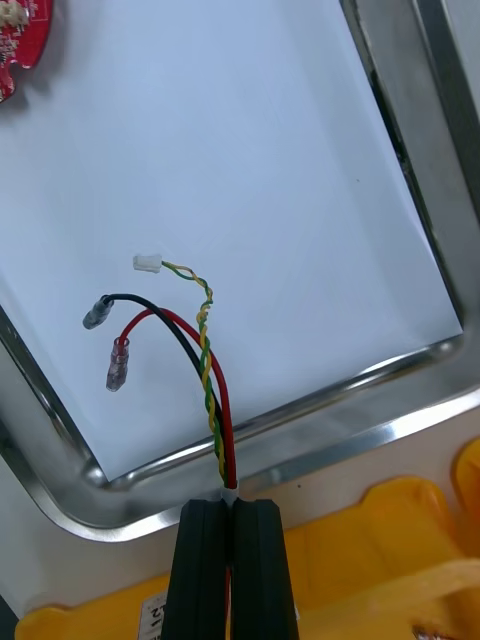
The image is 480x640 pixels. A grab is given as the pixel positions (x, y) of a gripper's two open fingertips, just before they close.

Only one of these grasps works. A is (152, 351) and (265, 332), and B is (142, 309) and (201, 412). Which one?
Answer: A

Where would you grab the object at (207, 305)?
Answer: [[175, 345], [237, 330]]

